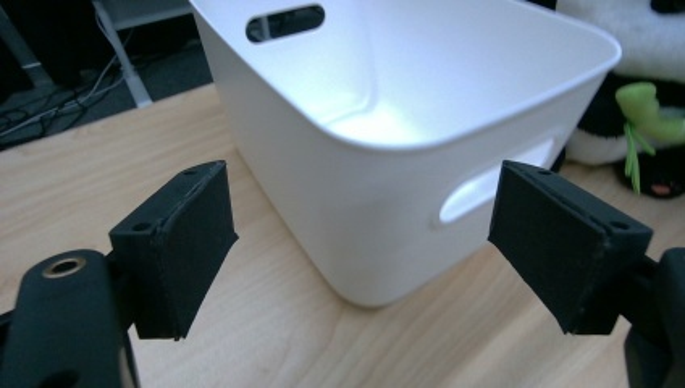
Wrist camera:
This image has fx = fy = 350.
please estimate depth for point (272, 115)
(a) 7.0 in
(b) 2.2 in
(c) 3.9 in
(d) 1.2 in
a
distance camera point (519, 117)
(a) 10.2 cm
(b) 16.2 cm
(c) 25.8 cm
b
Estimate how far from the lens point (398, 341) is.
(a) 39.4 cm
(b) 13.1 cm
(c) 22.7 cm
c
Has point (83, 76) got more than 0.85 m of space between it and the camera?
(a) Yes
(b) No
a
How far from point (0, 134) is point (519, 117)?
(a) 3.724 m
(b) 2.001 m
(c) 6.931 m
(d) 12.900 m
b
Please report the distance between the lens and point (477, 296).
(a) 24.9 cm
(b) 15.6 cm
a
